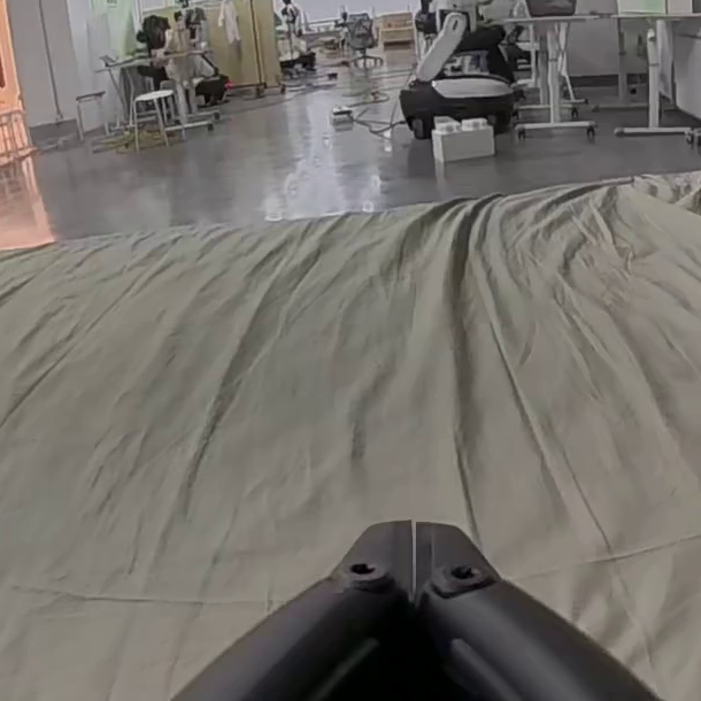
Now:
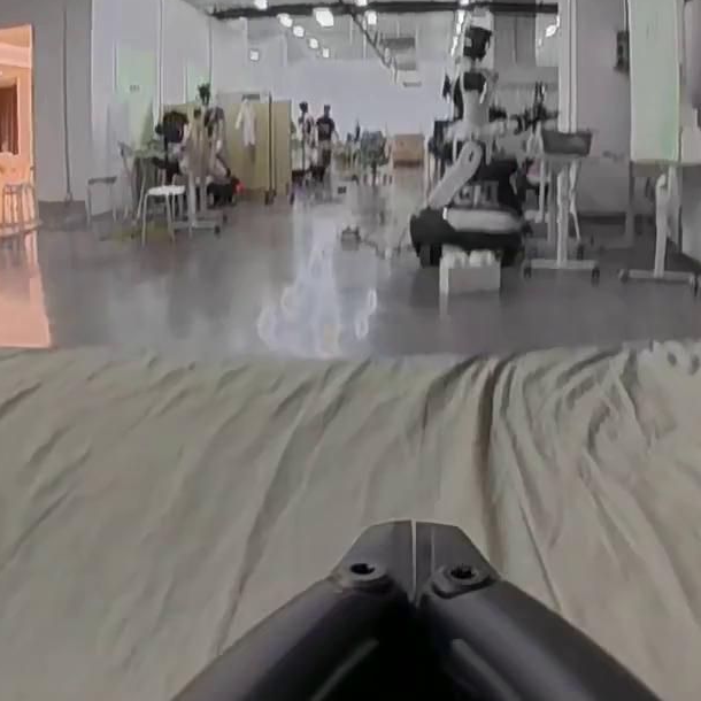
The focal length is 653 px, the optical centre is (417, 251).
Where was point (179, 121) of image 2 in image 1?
[160, 25]
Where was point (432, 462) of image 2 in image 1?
[405, 298]
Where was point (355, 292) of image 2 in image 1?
[355, 172]
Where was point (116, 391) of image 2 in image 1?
[102, 272]
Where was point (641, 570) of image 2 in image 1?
[613, 380]
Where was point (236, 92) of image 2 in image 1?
out of view
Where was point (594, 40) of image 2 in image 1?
out of view
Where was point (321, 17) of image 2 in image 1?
out of view
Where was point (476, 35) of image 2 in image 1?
out of view
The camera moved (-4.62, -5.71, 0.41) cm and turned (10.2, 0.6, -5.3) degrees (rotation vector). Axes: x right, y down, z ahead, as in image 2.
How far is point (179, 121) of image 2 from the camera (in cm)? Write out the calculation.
Match in image 1: (160, 25)
Lens distortion: too large to triangulate
Depth by eye: about 606.1 cm
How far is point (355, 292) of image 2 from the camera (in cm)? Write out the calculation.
Match in image 1: (355, 172)
Lens distortion: small
Corrected for the turn = (355, 172) rotated by (-10.2, -0.6, 5.3) degrees = (351, 283)
Disparity in y = 283 - 292 = -9 px, too small to triangulate
Depth by eye: about 371.0 cm
